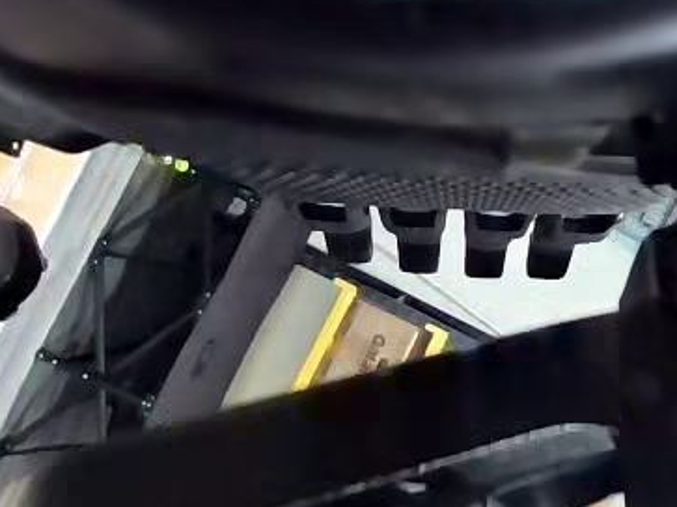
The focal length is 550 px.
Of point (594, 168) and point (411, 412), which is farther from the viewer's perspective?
point (411, 412)

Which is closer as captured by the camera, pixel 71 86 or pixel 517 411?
pixel 71 86

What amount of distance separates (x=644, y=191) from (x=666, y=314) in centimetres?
2.2

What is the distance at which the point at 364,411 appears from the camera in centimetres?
9.3

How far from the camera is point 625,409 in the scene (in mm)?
62

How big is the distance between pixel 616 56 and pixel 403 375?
0.065 metres

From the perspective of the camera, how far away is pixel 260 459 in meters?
0.090

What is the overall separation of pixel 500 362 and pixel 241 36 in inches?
2.80

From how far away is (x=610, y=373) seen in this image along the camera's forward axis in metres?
0.098

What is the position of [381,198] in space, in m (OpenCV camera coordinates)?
(0.007, -0.009, 0.090)

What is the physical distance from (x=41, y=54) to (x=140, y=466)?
0.185ft

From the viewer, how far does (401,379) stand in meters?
0.096

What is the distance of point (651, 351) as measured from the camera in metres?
0.055

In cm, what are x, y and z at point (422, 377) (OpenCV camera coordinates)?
(1.4, 2.2, 9.6)

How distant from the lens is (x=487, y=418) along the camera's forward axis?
3.60 inches

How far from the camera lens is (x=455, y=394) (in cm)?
9.3

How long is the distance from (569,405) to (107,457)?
0.249 ft

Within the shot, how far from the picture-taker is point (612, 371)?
98 mm

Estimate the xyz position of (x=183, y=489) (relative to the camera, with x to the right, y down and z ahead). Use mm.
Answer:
(-22, 34, 85)

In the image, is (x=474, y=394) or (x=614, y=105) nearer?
(x=614, y=105)

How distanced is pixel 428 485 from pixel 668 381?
5.2cm
